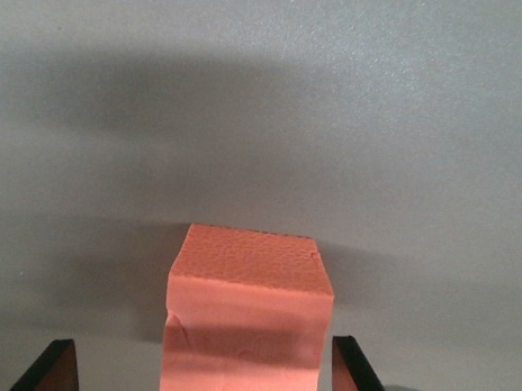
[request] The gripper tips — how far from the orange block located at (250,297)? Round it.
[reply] About 1 in straight-line.
